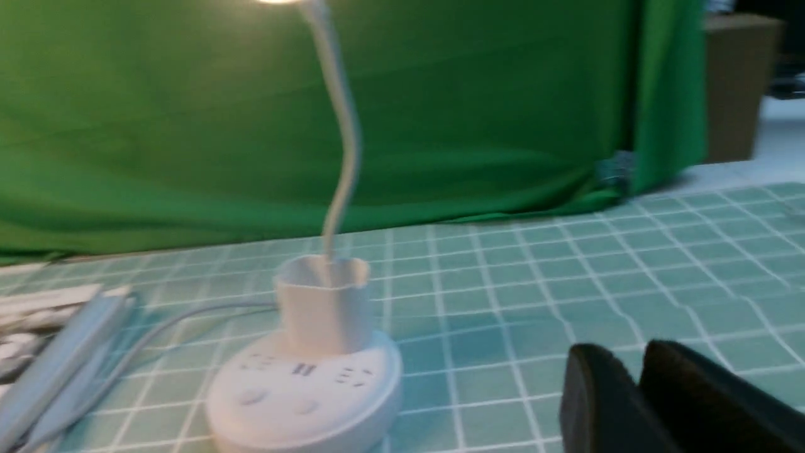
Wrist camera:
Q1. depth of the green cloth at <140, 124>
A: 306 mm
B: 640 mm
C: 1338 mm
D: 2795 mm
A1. B

